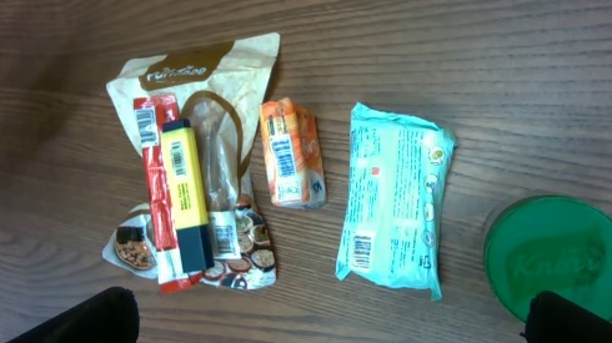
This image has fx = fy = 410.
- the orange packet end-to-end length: 3.0 inches
